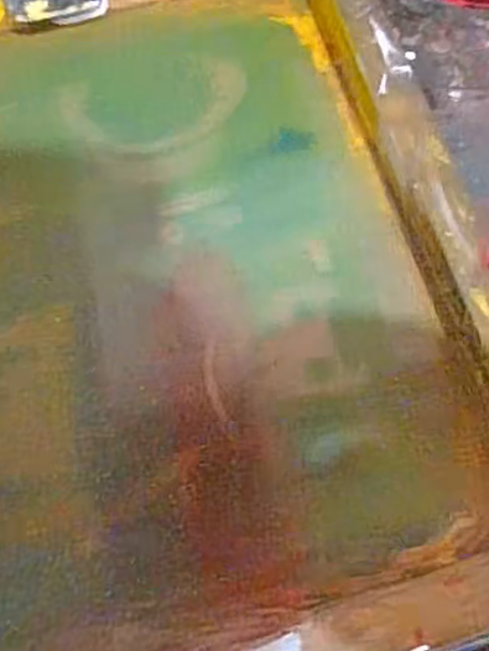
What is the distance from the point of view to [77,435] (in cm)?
41.3

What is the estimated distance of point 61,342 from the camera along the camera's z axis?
0.43 metres

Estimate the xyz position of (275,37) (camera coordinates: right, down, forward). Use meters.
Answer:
(0.021, -0.195, 0.494)

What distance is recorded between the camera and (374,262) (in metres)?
0.44

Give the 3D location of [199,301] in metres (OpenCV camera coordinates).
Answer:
(-0.025, -0.014, 0.435)

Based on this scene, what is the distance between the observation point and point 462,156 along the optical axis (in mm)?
461

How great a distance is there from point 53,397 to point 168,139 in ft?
0.58

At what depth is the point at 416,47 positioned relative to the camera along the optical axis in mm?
490

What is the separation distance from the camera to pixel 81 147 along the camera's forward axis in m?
0.47

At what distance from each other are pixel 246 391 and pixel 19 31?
11.25 inches

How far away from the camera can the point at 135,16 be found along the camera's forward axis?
497mm

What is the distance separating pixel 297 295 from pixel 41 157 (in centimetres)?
18.3

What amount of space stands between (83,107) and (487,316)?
284mm

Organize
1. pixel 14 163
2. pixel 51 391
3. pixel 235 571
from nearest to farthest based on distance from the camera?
pixel 235 571 < pixel 51 391 < pixel 14 163

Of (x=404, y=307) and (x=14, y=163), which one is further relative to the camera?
(x=14, y=163)

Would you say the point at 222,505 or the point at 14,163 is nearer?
the point at 222,505

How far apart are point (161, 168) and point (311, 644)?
28.1 centimetres

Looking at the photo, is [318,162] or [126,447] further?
[318,162]

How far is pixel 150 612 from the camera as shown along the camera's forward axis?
37.6 centimetres

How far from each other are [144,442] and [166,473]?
0.068 ft

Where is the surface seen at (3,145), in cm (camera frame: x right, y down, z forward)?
(-15.0, -11.3, 47.3)

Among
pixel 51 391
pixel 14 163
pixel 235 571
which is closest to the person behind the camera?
pixel 235 571

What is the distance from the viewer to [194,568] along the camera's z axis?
1.251 feet
